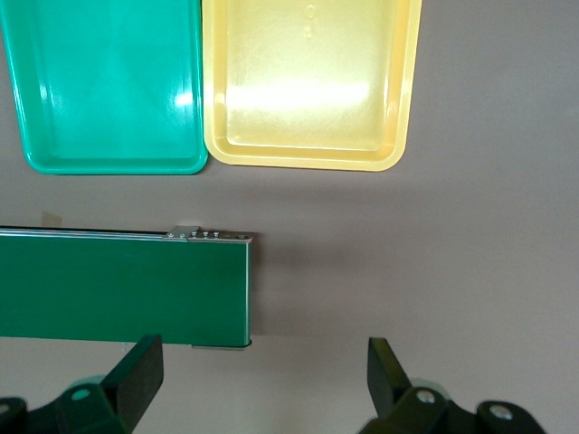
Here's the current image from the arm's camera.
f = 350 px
how far forward along the tool axis is the yellow tray at pixel 308,80 relative to the finger tips

About 32.8 cm

For alignment with the yellow tray at pixel 308,80, how should the TCP move sideways and vertically in the tool frame?

Right by 3.7 cm and up by 20.7 cm

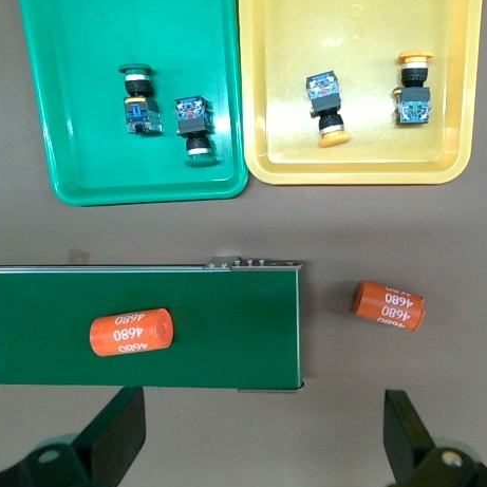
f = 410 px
how far forward along the tool axis is the yellow tray at pixel 296,37 relative to the finger tips

About 35.3 cm

For alignment with the yellow tray at pixel 296,37, how should the TCP move sideways and vertically in the tool frame?

Right by 1.5 cm and up by 27.5 cm

